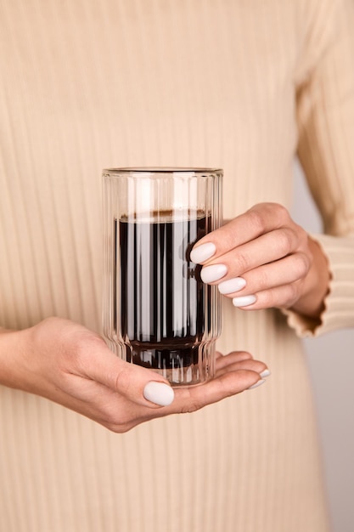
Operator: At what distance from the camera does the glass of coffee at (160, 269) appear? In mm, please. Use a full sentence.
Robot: From where the picture was taken, the glass of coffee at (160, 269) is about 821 mm away.
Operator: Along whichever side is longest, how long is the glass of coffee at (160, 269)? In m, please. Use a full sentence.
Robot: Measured along its longest side, the glass of coffee at (160, 269) is about 0.143 m.
